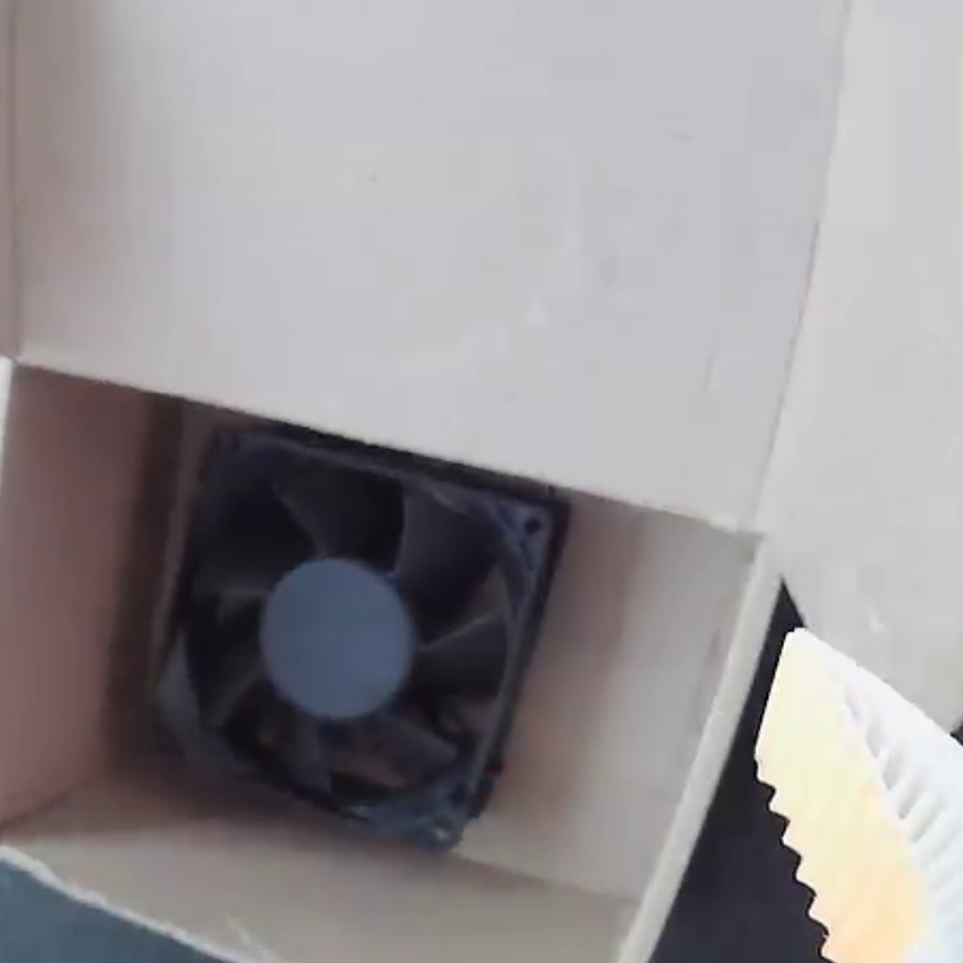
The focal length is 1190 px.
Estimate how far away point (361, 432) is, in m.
0.23
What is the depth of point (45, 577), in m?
0.29
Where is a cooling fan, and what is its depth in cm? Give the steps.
Pixel: (342, 643)
Opposite edges: (178, 587), (523, 677)
Size in the image = √((523 - 178)² + (677 - 587)²) = 357 px
True size ≈ 9.6 cm
Distance from the camera = focal length × true size / size in the image = 1190 × 9.6 / 357 = 32.0 cm
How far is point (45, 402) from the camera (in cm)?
27.3
